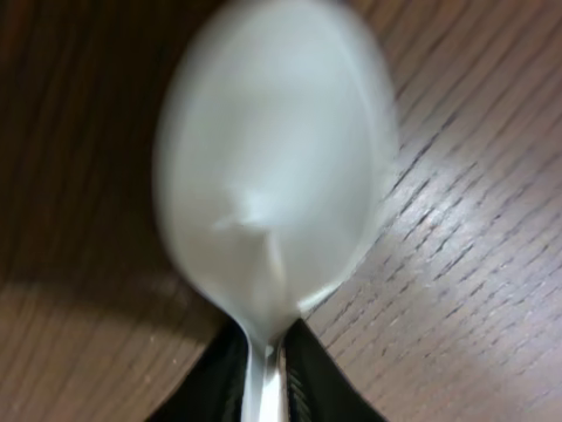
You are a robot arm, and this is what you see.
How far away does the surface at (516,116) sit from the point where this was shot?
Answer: Depth: 7.5 centimetres.
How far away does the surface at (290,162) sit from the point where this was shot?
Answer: Depth: 7.4 centimetres.
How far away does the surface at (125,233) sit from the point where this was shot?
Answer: Depth: 7.8 centimetres.
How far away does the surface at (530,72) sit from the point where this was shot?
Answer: Depth: 7.1 centimetres.
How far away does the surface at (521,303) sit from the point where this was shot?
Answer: Depth: 10.2 centimetres.
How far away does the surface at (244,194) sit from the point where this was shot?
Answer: Depth: 7.6 centimetres.
